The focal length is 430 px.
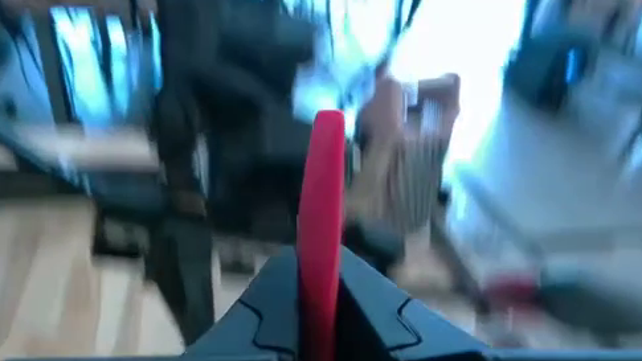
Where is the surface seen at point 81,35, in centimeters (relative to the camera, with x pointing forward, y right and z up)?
(260.5, -151.7, 92.4)

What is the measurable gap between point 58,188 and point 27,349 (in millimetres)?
246

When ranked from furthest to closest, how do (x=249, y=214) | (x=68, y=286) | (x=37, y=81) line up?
(x=37, y=81) > (x=68, y=286) > (x=249, y=214)

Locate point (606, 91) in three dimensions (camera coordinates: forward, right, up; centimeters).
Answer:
(320.5, 197.4, 61.3)

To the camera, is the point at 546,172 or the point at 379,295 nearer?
the point at 379,295

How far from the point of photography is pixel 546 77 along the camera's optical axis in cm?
324.9

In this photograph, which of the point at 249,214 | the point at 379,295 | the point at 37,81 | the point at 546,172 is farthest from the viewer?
the point at 546,172

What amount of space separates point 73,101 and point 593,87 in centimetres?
338.5

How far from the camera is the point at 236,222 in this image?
0.800 ft

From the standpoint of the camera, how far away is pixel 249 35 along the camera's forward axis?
0.797ft

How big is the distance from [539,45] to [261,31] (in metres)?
3.542

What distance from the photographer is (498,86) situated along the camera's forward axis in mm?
3700

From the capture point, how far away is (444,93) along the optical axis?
0.498 metres

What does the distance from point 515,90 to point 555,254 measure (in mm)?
1821

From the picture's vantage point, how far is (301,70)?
26.4 cm

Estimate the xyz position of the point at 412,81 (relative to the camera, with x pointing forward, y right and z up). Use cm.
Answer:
(46.5, 9.4, 10.3)

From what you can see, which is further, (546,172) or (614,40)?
(614,40)

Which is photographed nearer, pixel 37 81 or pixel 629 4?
pixel 37 81

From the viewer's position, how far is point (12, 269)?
465 millimetres

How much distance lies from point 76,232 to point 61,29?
3.957 ft

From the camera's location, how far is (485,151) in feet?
8.993

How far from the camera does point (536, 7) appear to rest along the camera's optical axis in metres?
3.403

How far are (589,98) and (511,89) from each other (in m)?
0.519
